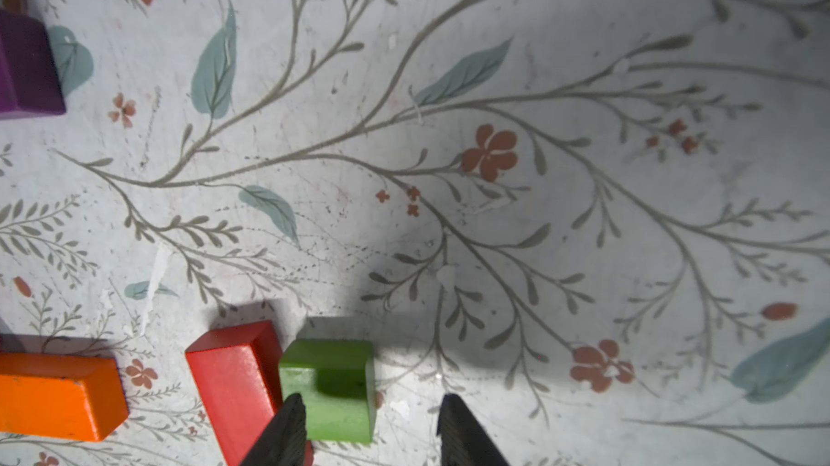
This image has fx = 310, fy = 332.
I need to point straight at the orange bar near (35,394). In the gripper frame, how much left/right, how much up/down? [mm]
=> Left 143 mm; down 25 mm.
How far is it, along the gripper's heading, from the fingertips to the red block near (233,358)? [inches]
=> 0.6 in.
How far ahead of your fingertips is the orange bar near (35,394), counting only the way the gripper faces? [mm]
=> 23 mm.
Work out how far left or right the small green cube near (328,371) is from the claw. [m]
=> Left 0.017 m.
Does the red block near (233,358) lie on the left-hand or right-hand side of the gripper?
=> Left.
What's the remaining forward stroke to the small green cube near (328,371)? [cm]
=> 0.9 cm.
